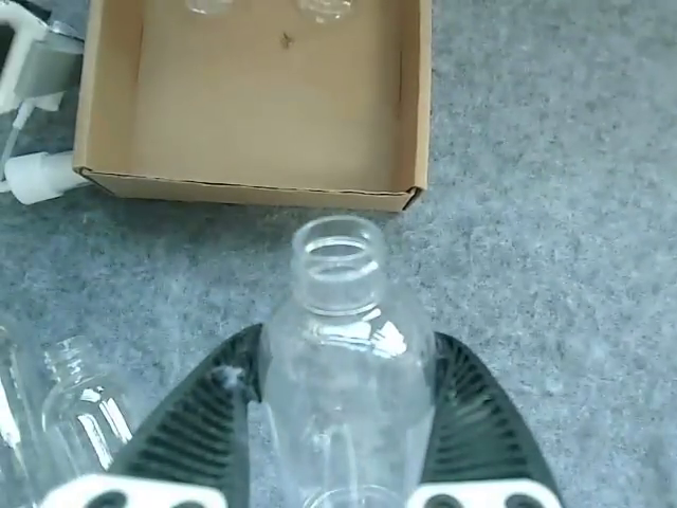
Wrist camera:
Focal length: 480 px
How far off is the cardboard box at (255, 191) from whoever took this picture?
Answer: 0.215 metres.
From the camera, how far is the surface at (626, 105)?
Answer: 0.267 metres.
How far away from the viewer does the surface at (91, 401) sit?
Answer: 0.228 metres.
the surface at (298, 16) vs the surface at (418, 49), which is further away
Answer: The surface at (298, 16).
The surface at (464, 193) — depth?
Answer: 0.253 metres.
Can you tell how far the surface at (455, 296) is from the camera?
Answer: 0.245 metres.
